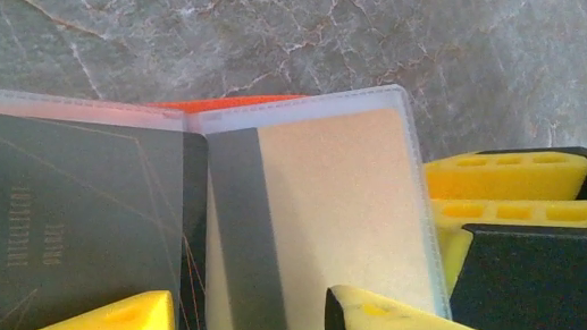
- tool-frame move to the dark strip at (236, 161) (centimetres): left 0.5 / up 2.4 / forward 2.3
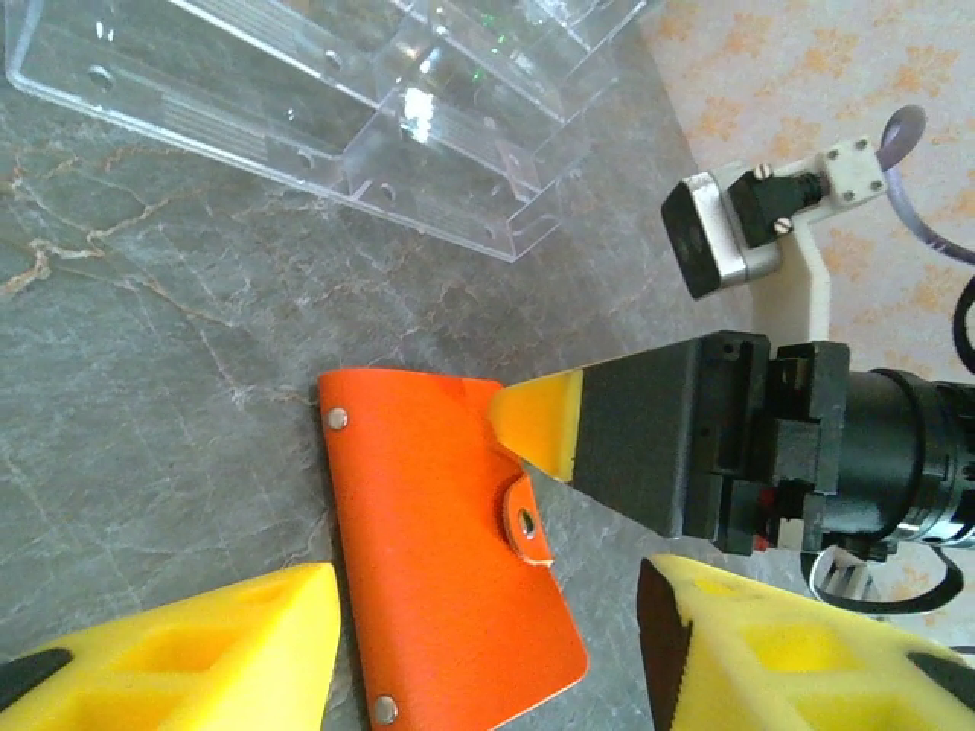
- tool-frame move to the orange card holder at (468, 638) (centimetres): left 0.5 / down 6.7 / forward 4.6
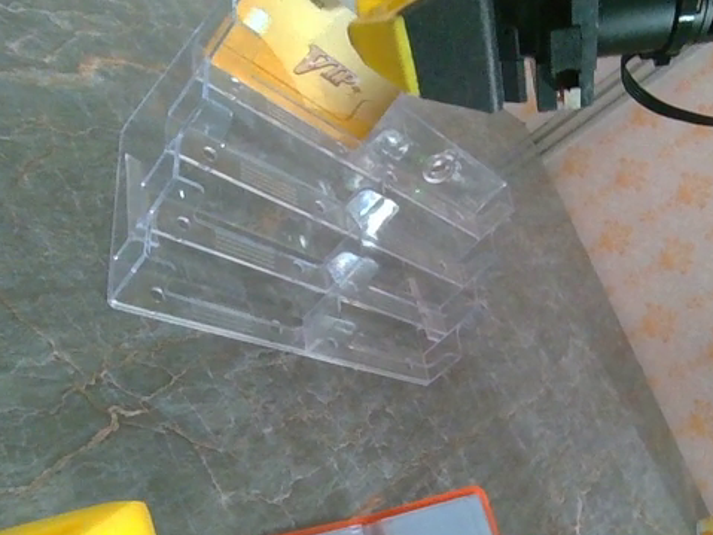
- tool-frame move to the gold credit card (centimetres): left 7.5 / up 6.4 / forward 21.2
